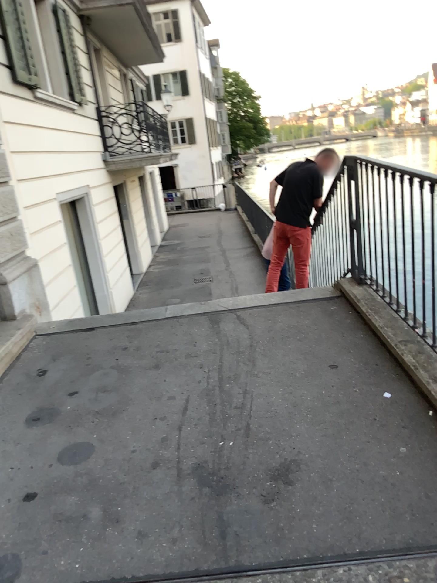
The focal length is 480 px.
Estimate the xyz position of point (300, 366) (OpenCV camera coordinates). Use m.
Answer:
(0.51, 0.48, 3.03)

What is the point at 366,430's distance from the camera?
2.38m

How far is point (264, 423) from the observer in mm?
2525

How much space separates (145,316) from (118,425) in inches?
64.5

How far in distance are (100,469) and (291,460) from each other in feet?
3.00

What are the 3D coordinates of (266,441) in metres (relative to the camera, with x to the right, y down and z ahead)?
(0.23, 0.75, 2.38)

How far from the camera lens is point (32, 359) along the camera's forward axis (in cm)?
360

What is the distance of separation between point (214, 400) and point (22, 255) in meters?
2.62

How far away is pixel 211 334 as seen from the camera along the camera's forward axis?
3.67m

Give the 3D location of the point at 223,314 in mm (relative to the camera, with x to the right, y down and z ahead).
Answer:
(31, 206, 4059)

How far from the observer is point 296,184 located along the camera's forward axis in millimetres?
4879

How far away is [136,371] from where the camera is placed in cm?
324

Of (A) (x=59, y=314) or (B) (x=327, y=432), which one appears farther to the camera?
(A) (x=59, y=314)

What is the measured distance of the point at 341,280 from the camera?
159 inches

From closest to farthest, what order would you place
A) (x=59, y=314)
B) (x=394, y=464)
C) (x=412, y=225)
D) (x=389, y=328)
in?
(x=394, y=464)
(x=412, y=225)
(x=389, y=328)
(x=59, y=314)

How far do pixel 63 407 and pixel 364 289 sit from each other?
228 centimetres

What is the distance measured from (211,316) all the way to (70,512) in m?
2.19

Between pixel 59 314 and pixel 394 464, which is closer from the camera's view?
pixel 394 464

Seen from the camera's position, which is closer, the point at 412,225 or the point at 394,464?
the point at 394,464

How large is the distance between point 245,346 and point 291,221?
1.99m

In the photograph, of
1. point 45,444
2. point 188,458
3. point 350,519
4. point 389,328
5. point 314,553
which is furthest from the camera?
point 389,328

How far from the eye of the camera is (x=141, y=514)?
202 centimetres

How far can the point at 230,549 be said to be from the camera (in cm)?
182
